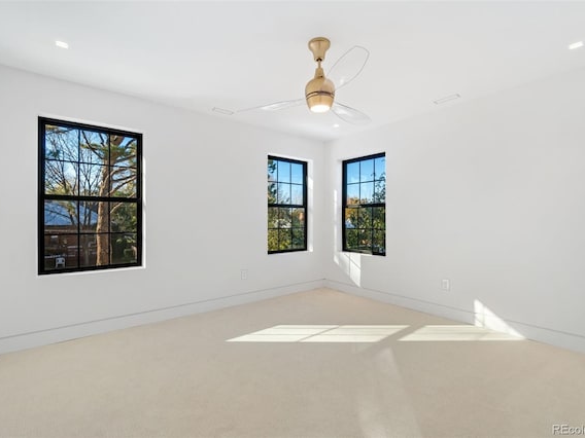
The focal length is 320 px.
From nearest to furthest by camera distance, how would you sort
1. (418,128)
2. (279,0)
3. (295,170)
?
1. (279,0)
2. (418,128)
3. (295,170)

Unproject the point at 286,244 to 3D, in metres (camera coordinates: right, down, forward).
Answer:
(-0.09, 0.41, 5.19)

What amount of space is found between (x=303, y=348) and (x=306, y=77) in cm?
253

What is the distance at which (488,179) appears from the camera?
352cm

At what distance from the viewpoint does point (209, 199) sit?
4.18 m

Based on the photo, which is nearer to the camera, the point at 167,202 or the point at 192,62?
the point at 192,62

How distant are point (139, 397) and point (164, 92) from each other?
9.46ft

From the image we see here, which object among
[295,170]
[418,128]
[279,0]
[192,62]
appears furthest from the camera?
[295,170]

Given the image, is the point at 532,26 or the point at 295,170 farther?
the point at 295,170

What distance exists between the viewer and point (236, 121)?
443 centimetres

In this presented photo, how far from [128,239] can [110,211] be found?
14.4 inches

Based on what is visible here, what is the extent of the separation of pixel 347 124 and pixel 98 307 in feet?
12.5

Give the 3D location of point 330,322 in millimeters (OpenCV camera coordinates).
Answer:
(433, 1196, 3700)

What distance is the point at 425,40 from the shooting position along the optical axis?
7.95 feet

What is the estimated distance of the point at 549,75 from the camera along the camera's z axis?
304 centimetres

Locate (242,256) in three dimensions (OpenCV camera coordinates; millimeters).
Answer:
(-709, 532, 4516)

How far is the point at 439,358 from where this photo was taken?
108 inches

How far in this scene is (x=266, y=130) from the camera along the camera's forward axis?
479 centimetres

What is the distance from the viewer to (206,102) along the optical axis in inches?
146

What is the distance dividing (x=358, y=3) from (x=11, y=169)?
10.5ft

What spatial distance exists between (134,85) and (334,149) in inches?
124

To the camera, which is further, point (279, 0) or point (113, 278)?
point (113, 278)

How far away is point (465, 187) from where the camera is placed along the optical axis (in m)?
3.73
